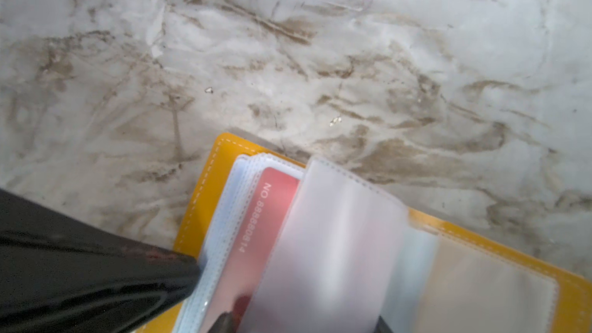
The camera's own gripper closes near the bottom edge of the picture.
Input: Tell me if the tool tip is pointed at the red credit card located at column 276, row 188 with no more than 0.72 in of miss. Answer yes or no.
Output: No
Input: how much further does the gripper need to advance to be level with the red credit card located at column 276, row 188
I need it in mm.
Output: The forward distance from the fingertips along the approach axis to the red credit card located at column 276, row 188 is 28 mm.
